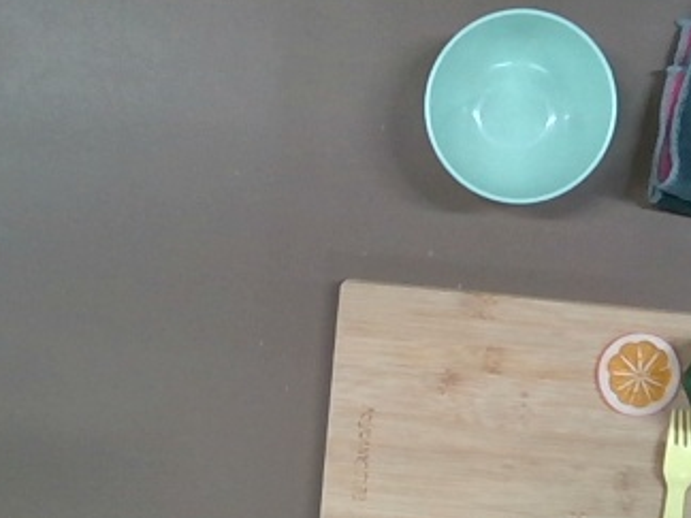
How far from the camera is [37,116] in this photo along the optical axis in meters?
0.604

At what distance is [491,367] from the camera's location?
0.568 meters

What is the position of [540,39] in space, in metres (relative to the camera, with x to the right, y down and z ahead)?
(0.126, -0.141, 0.525)

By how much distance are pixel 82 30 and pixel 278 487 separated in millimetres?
352

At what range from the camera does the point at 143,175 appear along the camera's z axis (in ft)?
1.964

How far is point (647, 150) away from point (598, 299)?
0.359ft

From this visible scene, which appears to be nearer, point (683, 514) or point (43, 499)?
point (683, 514)

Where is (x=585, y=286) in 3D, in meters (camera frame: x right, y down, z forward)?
(0.170, 0.020, 0.570)

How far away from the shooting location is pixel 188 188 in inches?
23.45

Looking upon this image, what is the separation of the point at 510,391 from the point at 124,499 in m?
0.294

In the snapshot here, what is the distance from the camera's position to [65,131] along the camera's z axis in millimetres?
602

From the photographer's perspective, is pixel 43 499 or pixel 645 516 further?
pixel 43 499

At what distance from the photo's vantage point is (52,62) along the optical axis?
1.967 ft

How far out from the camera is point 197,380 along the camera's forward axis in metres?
0.605

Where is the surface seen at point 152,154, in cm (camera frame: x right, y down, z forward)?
(-13.4, -7.3, 59.7)

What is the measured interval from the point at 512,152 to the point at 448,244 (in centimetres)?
7.8

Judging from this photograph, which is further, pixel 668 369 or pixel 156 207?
pixel 156 207

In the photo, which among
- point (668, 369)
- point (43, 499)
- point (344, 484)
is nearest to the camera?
point (668, 369)

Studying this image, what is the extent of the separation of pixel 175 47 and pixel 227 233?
0.133 m

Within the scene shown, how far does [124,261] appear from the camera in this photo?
1.984 feet

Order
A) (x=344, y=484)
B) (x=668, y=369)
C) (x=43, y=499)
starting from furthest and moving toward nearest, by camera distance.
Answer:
(x=43, y=499), (x=344, y=484), (x=668, y=369)

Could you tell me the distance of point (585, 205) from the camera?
22.28 inches

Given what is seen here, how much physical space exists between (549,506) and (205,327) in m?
0.276
